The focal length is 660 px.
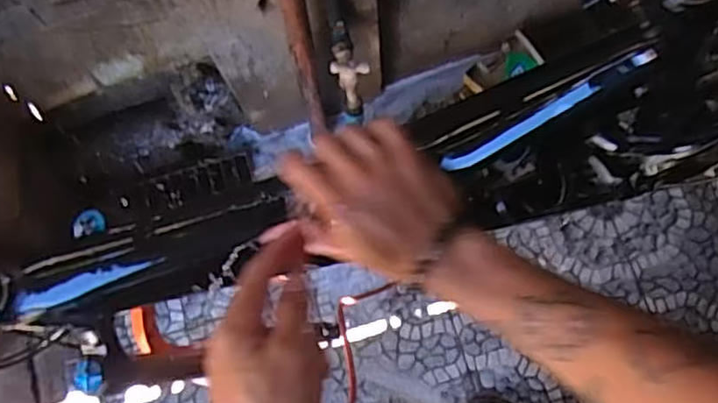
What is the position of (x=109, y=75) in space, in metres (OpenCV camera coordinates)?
(-0.442, -0.223, 1.185)

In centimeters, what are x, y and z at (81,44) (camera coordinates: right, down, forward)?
(-44.7, -25.5, 108.3)

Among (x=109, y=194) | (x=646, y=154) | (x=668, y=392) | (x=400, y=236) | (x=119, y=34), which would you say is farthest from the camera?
(x=109, y=194)

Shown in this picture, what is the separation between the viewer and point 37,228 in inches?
46.22

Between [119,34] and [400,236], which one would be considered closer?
[400,236]

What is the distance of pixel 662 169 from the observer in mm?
720

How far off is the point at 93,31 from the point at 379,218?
2.611 feet

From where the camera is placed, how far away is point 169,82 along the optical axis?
4.092 feet

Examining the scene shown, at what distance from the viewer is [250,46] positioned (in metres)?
1.099

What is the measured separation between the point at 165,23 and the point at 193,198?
12.92 inches

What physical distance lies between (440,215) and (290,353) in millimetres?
153

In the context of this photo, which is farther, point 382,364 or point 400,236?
point 382,364

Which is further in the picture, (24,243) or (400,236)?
(24,243)

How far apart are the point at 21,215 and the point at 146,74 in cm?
32.2

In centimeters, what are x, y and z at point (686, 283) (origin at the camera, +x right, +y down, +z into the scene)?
(70.2, 17.5, 139.0)

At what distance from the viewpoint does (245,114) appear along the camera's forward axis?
1334 millimetres

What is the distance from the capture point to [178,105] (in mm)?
1291

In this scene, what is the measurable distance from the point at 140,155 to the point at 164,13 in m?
0.394

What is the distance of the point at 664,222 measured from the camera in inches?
55.95

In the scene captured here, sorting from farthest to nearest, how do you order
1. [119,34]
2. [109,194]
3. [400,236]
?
1. [109,194]
2. [119,34]
3. [400,236]

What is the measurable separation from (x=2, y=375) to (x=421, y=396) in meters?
0.889

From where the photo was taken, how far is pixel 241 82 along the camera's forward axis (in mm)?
1204

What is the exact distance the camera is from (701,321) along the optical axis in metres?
1.372
